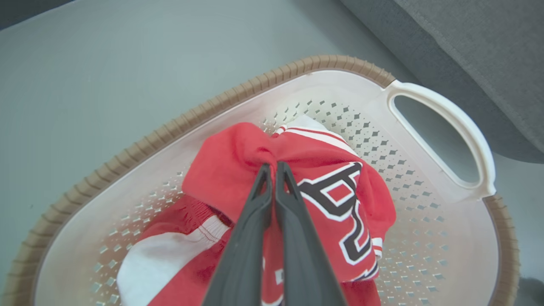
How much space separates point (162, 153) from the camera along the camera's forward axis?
0.15 m

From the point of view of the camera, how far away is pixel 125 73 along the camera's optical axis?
291mm

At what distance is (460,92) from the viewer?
0.871 feet

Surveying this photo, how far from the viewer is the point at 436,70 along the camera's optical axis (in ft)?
0.91

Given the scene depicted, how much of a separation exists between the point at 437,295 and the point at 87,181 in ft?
0.88

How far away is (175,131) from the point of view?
14.7cm

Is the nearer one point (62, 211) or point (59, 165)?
point (62, 211)

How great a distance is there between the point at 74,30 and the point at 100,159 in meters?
0.22

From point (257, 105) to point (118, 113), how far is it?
0.719 ft

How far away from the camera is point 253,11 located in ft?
1.18

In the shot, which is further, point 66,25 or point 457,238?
point 66,25

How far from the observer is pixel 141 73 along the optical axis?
0.29 meters

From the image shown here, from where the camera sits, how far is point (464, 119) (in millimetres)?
139

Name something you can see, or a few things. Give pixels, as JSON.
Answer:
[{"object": "lettered garment", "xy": [335, 191]}]

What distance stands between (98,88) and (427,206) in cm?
43.1

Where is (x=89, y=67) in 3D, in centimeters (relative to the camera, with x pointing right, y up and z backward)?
(-26.8, 13.6, -28.4)

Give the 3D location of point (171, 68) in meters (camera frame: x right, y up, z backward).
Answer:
(-0.154, 0.140, -0.305)

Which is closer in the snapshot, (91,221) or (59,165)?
(91,221)
